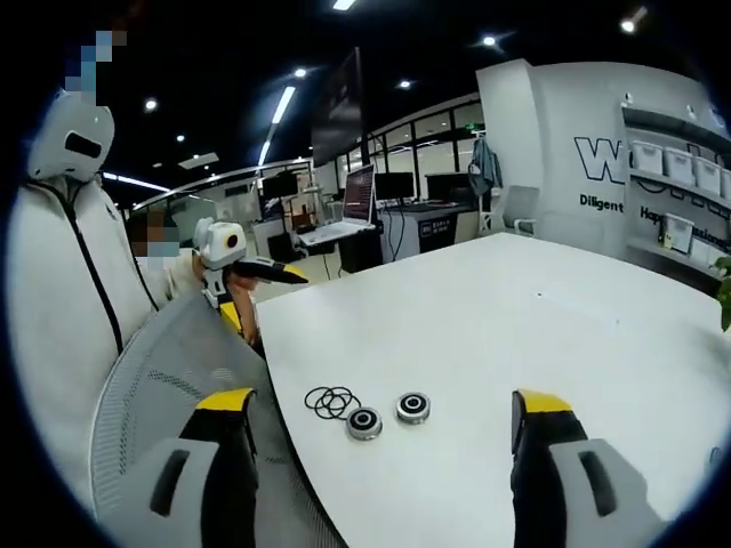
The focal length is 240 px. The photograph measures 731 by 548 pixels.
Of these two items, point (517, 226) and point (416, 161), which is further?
point (416, 161)

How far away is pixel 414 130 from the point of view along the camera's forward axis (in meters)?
3.854

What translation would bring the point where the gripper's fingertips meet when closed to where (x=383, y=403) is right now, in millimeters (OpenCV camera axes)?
(4, 98, 161)

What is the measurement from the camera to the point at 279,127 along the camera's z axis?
3.554 metres

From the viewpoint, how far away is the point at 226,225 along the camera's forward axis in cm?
32.5

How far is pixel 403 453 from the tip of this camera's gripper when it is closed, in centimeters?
15.4

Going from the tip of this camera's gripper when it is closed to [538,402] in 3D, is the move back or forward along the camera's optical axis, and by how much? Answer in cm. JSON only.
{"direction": "back", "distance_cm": 3.9}

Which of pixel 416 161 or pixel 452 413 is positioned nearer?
pixel 452 413

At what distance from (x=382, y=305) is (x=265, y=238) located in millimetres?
3836

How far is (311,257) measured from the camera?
13.137 feet

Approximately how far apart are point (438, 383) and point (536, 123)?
2573 millimetres

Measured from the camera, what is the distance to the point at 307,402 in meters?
0.295

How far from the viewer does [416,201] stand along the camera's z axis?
3.162 meters

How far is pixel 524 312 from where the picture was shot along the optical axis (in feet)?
1.429

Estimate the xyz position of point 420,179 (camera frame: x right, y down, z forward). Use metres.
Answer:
(0.813, -1.866, 4.158)

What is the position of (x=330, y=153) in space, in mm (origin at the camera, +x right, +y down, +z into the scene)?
(-190, -522, 885)

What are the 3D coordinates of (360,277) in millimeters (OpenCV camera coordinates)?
(-49, -8, 722)

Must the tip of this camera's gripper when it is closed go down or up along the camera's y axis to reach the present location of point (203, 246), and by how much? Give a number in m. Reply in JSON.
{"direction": "up", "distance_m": 0.117}

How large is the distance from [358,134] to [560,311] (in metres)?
0.724

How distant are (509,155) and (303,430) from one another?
2.729 m

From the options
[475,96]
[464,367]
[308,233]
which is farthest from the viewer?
[475,96]

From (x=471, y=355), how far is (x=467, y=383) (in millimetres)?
62

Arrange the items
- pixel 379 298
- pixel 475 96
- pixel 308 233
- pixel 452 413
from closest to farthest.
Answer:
pixel 452 413
pixel 379 298
pixel 308 233
pixel 475 96

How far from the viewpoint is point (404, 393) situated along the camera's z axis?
299 millimetres

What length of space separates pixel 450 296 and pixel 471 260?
279mm

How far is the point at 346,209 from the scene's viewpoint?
1089mm

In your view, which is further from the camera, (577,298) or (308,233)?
(308,233)
